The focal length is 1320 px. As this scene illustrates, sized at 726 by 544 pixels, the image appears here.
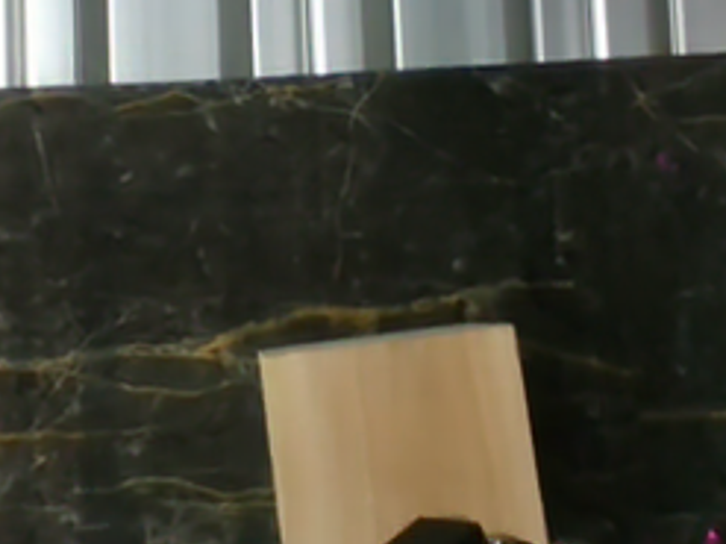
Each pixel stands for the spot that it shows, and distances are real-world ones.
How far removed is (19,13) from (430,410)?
15.9cm

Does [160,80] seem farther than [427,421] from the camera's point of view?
Yes

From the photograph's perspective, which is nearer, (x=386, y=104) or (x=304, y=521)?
(x=304, y=521)

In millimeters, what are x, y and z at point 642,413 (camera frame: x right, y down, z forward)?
(76, 38, 369)

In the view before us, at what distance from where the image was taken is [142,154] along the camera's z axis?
359 mm

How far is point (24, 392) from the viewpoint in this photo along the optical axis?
0.353 m

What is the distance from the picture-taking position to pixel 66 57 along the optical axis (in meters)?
0.359

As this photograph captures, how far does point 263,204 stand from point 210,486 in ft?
0.252

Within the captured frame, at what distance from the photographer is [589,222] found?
0.370m

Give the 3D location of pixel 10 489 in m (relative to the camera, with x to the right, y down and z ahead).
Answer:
(-0.093, 0.057, 0.352)

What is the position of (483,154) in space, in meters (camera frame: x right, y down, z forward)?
(0.033, -0.033, 0.368)

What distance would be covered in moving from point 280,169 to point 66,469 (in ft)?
0.323

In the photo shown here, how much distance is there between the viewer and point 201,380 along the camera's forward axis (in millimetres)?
358

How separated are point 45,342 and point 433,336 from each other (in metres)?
0.112

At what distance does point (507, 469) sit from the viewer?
0.308 metres

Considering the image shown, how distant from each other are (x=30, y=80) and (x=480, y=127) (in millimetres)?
125

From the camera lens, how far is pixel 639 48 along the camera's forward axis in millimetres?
375

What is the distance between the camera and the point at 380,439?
30.6 cm

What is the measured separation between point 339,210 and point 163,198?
1.91 inches

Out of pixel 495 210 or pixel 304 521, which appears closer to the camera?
pixel 304 521

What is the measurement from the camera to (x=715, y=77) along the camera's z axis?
1.231ft
